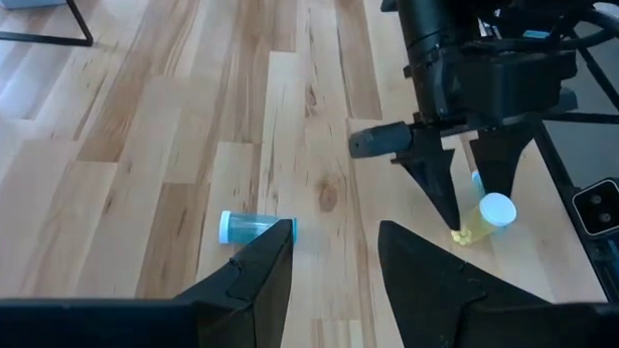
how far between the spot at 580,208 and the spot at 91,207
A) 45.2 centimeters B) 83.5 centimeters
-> A
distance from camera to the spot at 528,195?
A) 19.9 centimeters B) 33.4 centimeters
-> B
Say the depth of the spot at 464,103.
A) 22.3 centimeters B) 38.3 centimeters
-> A
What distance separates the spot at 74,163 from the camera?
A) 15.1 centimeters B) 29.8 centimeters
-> B
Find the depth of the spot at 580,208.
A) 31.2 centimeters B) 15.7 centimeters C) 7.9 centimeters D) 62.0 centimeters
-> A
